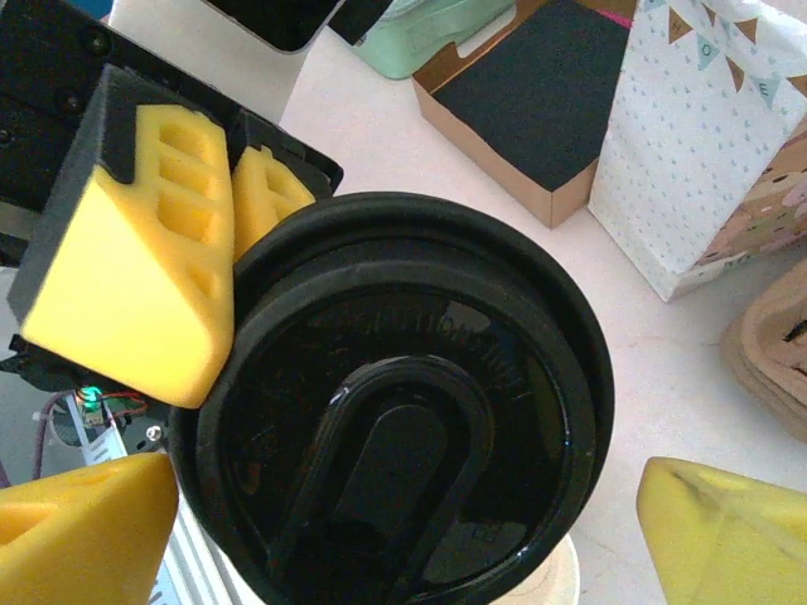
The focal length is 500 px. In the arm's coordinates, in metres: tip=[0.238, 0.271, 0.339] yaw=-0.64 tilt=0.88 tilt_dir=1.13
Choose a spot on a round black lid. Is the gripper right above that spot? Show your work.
Round black lid: pixel (404, 416)
Going straight down, the gripper lands at: (408, 479)
Offset right in the image ≈ 0.003 m
Offset up in the image ≈ 0.009 m
Image right, in the arm's axes = (cos(yaw), sin(yaw)) = (cos(-0.64), sin(-0.64)) = (0.802, -0.597)
Image up, in the arm's axes = (-sin(yaw), cos(yaw)) = (0.597, 0.802)
Move = offset right · image right + offset up · image up = 0.003 · (0.802, -0.597) + 0.009 · (0.597, 0.802) = (0.008, 0.005) m
Target = tip + move = (0.238, 0.271) + (0.008, 0.005) = (0.246, 0.276) m
Length of the move = √(0.008² + 0.005²) = 0.009 m
Lined up (within 0.02 m)? 0.009 < 0.02, so yes
